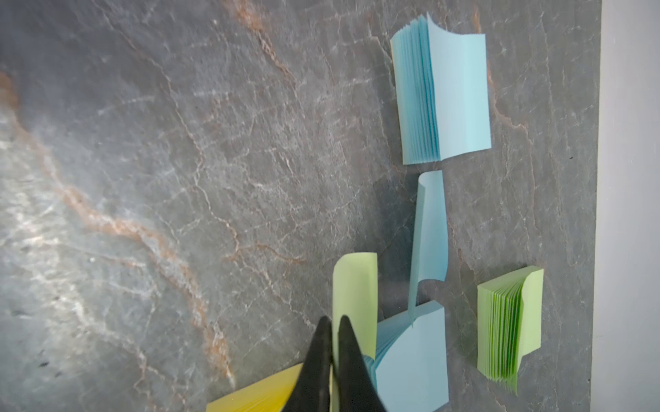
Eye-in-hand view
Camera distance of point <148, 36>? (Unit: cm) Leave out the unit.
10.3

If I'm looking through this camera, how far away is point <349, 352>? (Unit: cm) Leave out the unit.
7.3

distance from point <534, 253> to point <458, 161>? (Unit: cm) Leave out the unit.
13.9

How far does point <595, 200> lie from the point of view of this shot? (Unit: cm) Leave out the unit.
27.3

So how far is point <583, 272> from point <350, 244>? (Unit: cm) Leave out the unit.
31.8

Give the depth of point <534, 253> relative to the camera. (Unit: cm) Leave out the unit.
23.1

